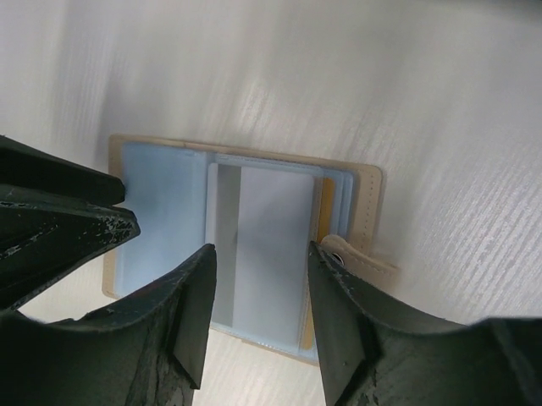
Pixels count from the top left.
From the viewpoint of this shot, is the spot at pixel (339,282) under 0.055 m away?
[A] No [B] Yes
A

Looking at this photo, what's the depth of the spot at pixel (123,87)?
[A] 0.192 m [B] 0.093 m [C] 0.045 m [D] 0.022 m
A

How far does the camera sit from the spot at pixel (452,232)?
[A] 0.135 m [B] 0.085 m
A

